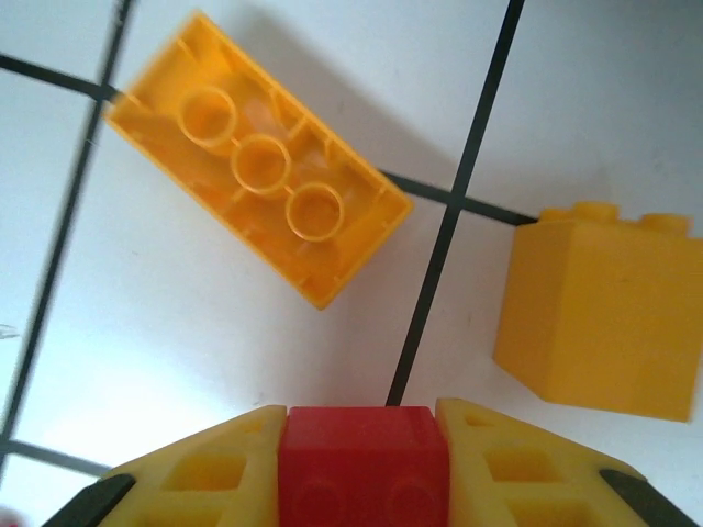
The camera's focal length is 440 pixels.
Need to know how long the flat yellow brick is before moving on.
A. 106 mm
B. 38 mm
C. 64 mm
C.
The flat yellow brick: how wide?
A. 15 mm
B. 4 mm
C. 30 mm
D. 7 mm
C.
If you measured from the camera, would the white tiles or the orange cube be closer?
A. the white tiles
B. the orange cube
B.
camera to the flat yellow brick distance pls
A. 206 mm
B. 46 mm
C. 97 mm
D. 435 mm
C.
